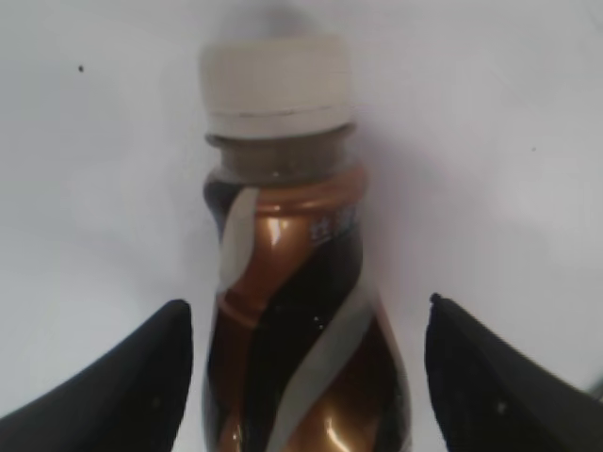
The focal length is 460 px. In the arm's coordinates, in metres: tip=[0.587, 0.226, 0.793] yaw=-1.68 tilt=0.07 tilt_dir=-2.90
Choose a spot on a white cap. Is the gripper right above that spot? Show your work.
White cap: pixel (277, 83)
Where the gripper would land: (311, 332)
Gap right in the picture ≈ -0.007 m
Gap up in the picture ≈ 0.065 m
Picture right, in the arm's axes = (cos(yaw), sin(yaw)) = (cos(-1.68), sin(-1.68)) = (-0.109, -0.994)
Picture up, in the arm's axes = (-sin(yaw), cos(yaw)) = (0.994, -0.109)
Move = gap right × picture right + gap up × picture up = -0.007 × (-0.109, -0.994) + 0.065 × (0.994, -0.109) = (0.065, 0.000) m
Goal = tip + move = (0.587, 0.226) + (0.065, 0.000) = (0.652, 0.226) m
Length of the move = √(0.065² + 0.000²) = 0.065 m
Lined up (within 0.02 m)? 0.065 ≥ 0.02, so no
